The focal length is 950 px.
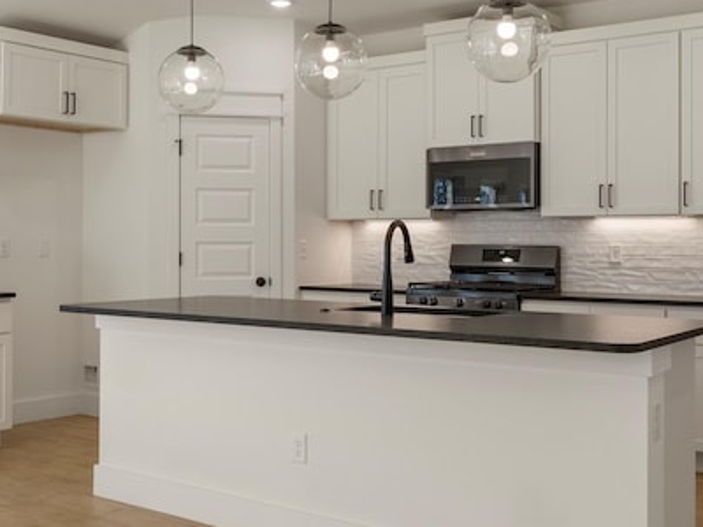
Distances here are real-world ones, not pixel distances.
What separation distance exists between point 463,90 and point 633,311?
5.83 feet

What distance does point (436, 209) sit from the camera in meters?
6.21

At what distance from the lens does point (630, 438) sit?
10.1 feet

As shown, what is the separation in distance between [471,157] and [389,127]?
28.3 inches

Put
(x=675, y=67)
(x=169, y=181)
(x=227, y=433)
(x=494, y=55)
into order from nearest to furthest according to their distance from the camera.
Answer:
(x=494, y=55) < (x=227, y=433) < (x=675, y=67) < (x=169, y=181)

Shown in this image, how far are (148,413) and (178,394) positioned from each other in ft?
0.74

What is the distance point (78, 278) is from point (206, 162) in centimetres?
139

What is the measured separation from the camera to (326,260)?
22.2 feet

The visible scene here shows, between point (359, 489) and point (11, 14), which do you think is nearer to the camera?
point (359, 489)

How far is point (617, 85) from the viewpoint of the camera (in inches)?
218

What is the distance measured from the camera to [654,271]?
576 centimetres

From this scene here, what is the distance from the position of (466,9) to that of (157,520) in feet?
12.3

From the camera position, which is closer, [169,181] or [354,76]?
[354,76]

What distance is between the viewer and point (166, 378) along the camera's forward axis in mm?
4289

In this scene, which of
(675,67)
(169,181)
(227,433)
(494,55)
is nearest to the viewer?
(494,55)

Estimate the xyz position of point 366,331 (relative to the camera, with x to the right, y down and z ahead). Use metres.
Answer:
(0.05, 0.24, 3.36)

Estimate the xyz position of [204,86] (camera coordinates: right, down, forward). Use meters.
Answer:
(-0.64, -0.77, 4.09)

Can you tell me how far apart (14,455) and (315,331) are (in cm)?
272

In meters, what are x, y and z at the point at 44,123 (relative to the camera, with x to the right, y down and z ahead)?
(-2.04, -0.93, 6.21)

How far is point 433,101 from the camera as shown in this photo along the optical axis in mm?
6157

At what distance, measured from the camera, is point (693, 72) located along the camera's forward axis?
5.32 m

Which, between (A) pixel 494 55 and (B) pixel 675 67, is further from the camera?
(B) pixel 675 67

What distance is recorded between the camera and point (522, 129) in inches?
230
